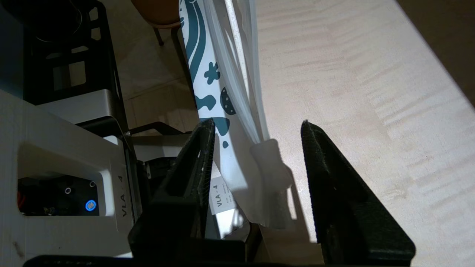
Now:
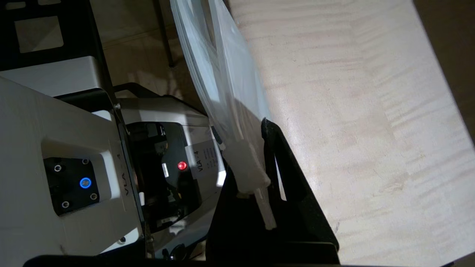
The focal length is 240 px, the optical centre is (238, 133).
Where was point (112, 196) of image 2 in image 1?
[107, 214]
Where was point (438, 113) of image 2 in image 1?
[443, 108]
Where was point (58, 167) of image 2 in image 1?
[69, 189]
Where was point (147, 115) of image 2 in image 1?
[169, 151]
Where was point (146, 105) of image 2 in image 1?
[169, 142]
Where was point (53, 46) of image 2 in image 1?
[78, 83]
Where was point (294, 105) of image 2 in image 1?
[269, 108]
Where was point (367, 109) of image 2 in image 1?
[352, 108]
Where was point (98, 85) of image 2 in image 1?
[109, 113]
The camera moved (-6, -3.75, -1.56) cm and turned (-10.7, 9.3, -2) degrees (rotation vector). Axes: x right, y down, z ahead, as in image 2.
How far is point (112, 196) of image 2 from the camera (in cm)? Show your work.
Same point in image 1: (107, 214)
Lens distortion: small
Without the rotation = (107, 214) rotated by (10.7, -9.3, 2) degrees = (56, 167)
Disparity in x = 56 - 112 = -56 px
Pixels from centre = 56 - 238 = -182 px
Depth = (focal length * move right - pixels from centre * move ahead) / disparity = (240 * (-6) - (-182) * (-1.56)) / (-56) = (-1440 - 283.92) / (-56) = -1723.92 / (-56) = 30.8 cm
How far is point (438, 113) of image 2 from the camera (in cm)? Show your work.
Same point in image 1: (443, 108)
Lens distortion: small
Without the rotation = (443, 108) rotated by (10.7, -9.3, 2) degrees = (390, 73)
Disparity in x = 390 - 438 = -48 px
Pixels from centre = 390 - 238 = 152 px
Depth = (focal length * move right - pixels from centre * move ahead) / disparity = (240 * (-6) - 152 * (-1.56)) / (-48) = (-1440 - (-237.12)) / (-48) = -1202.88 / (-48) = 25.1 cm
